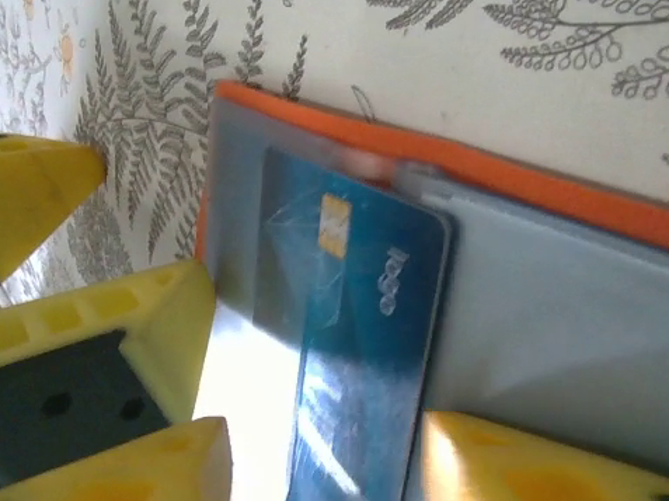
Q1. How far away from the viewer does the spot at pixel 420,441 sit? Give it in cm.
A1. 10.6 cm

Q2. checking depth order, the spot at pixel 523,340 or the spot at pixel 153,366 nearer the camera?
A2. The spot at pixel 523,340

Q3. depth from camera for the spot at pixel 220,235
Give it in cm.
A3. 15.1 cm

Q4. Can you tell how far the spot at pixel 589,298 is from the camera? Give it in cm.
A4. 7.8 cm

Q5. depth from camera for the spot at pixel 124,340
Give it in cm.
A5. 11.5 cm

